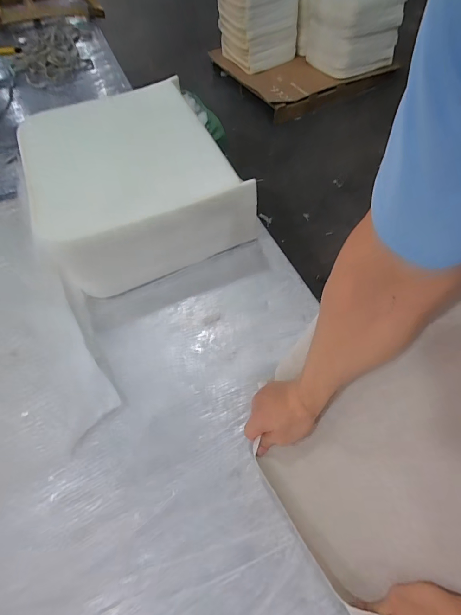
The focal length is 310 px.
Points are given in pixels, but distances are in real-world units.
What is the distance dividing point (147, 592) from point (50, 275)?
572mm

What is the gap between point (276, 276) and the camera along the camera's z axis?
70.5 centimetres

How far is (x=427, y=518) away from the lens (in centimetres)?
36.4

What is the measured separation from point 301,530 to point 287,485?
0.056m

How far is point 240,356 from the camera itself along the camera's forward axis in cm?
60.9

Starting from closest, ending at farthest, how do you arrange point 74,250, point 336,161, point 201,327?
point 74,250
point 201,327
point 336,161

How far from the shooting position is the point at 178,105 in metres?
0.739

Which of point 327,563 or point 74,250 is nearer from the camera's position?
point 327,563

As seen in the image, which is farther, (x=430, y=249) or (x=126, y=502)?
(x=126, y=502)

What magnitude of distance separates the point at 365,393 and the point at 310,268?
3.840 feet

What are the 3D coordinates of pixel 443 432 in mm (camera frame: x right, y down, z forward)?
(229, 134, 337)

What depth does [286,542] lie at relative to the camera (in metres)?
0.455

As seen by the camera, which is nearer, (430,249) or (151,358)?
(430,249)

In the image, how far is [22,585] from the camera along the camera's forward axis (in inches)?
17.32

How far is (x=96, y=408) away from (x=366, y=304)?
478 millimetres

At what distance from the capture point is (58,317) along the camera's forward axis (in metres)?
0.638

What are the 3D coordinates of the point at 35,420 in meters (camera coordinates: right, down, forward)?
(-0.347, 0.201, 0.560)

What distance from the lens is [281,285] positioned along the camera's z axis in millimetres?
690

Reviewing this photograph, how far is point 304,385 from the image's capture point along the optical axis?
1.368 ft

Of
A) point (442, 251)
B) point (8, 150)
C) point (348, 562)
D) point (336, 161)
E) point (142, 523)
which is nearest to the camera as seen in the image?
point (442, 251)

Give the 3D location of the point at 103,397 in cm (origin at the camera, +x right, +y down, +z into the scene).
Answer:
(-22.6, 16.0, 56.0)

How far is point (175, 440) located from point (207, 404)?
7.9cm

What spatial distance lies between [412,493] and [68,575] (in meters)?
0.477
